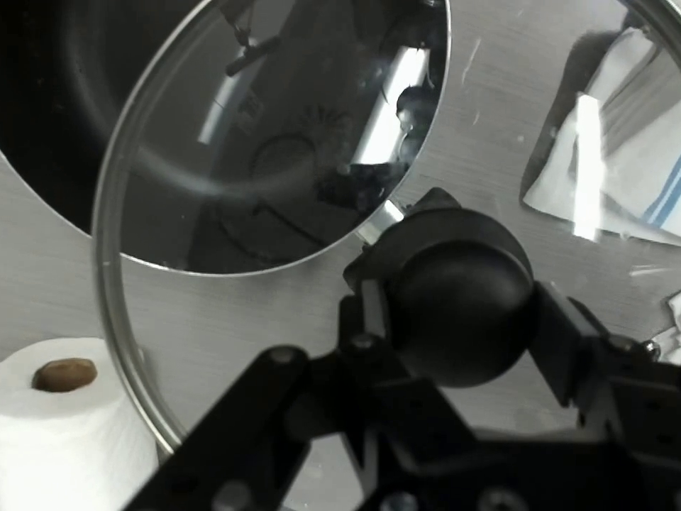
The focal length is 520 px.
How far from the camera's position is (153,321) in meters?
0.430

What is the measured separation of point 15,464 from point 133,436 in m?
0.070

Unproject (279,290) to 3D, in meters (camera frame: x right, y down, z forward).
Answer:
(-0.050, 0.029, 0.426)

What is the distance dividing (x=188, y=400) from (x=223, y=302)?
0.333ft

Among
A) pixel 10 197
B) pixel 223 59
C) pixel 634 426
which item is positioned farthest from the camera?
pixel 10 197

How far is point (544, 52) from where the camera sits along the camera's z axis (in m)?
0.368

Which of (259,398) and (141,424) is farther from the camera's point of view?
(141,424)

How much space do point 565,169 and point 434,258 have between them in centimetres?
28.7

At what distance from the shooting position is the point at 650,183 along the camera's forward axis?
15.24 inches

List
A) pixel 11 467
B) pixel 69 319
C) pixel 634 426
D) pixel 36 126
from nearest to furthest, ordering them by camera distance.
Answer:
pixel 634 426, pixel 36 126, pixel 11 467, pixel 69 319

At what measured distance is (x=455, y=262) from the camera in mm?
148

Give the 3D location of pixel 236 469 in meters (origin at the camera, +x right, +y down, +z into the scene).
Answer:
(-0.017, 0.035, 0.087)

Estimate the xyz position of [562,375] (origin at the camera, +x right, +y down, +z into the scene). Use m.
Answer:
(0.060, 0.032, 0.138)

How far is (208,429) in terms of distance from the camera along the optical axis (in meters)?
0.096

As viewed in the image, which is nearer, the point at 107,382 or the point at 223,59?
the point at 223,59

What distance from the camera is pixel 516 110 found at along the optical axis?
1.254ft

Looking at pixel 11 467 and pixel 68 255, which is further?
pixel 68 255

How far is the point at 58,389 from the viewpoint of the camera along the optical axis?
15.27 inches

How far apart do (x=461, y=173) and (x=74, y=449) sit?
0.331m

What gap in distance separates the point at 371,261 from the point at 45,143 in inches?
9.29

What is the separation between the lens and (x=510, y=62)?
37.0 centimetres

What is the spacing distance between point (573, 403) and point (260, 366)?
0.083m

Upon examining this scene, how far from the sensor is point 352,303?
0.500 ft
